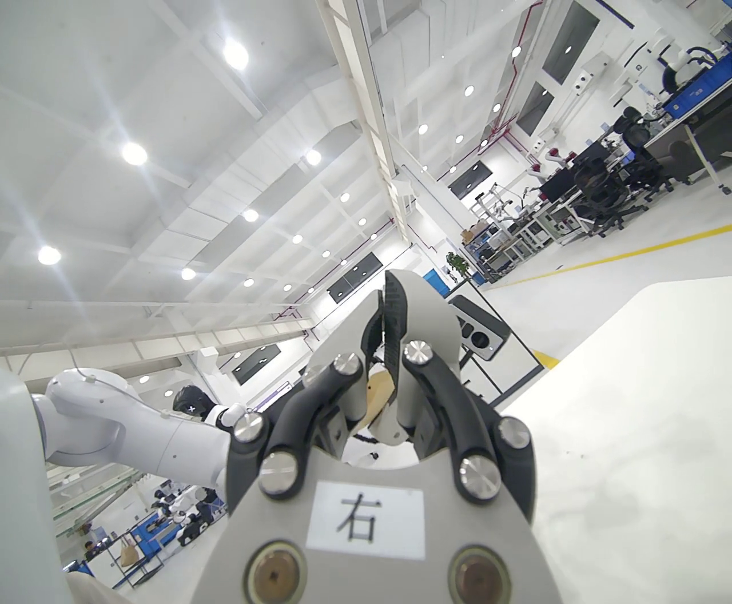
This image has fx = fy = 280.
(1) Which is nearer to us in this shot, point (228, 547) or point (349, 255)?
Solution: Of point (228, 547) and point (349, 255), nearest the camera position is point (228, 547).
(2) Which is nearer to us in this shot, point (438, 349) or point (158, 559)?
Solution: Of point (438, 349) and point (158, 559), nearest the camera position is point (438, 349).
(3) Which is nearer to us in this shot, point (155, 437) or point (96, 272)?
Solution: Of point (155, 437) and point (96, 272), nearest the camera position is point (155, 437).
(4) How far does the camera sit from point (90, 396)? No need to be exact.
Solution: Point (90, 396) lies at roughly 0.39 meters from the camera.
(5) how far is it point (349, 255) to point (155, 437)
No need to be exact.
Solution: As the crow flies, point (349, 255) to point (155, 437) is 6.37 meters.
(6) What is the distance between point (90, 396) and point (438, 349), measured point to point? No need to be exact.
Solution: Measured in 3D, the distance from point (90, 396) to point (438, 349) is 0.58 meters.
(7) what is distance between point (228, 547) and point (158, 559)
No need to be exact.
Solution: A string stretched from point (228, 547) to point (158, 559) would measure 6.47 meters.
